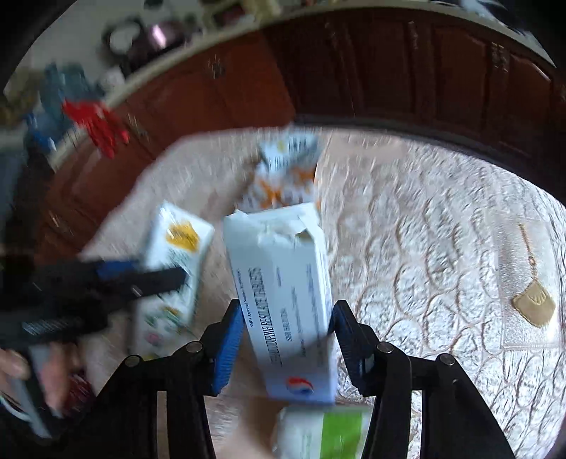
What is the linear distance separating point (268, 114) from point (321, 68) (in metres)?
0.401

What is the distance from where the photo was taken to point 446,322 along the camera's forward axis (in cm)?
11.4

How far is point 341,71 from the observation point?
817 millimetres

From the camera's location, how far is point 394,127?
0.970 m

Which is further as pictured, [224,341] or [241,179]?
[241,179]

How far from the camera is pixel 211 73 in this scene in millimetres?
652

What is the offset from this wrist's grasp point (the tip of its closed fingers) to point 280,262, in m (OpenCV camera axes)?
(-0.003, -0.031, -0.043)

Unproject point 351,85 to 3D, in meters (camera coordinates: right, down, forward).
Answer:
(0.352, -0.870, 0.872)

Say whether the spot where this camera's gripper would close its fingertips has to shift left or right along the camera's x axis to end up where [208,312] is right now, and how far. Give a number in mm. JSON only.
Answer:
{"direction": "left", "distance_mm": 69}

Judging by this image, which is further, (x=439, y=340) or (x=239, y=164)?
(x=239, y=164)

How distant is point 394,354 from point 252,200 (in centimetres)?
18.4

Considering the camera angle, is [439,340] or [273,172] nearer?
[439,340]

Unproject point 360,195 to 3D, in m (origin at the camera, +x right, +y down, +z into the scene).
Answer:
(0.072, -0.052, 0.194)

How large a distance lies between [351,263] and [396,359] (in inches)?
4.13

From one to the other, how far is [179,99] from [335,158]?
29.33 inches

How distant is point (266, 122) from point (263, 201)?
1.057 meters

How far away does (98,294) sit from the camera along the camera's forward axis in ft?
0.234

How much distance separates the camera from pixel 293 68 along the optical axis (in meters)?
0.907

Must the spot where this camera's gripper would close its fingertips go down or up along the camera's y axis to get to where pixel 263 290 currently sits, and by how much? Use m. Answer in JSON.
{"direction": "up", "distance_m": 0.020}

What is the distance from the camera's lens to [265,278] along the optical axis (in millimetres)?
89

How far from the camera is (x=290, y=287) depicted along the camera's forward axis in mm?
88

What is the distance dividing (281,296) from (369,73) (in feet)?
3.936

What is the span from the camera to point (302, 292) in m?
0.088

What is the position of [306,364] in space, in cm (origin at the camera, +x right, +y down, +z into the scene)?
(1.1, 5.7, 9.8)

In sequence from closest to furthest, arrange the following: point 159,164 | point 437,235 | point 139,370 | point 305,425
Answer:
point 139,370, point 305,425, point 437,235, point 159,164

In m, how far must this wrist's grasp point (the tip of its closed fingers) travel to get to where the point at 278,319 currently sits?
0.036

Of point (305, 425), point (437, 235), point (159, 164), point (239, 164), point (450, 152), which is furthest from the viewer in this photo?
point (159, 164)
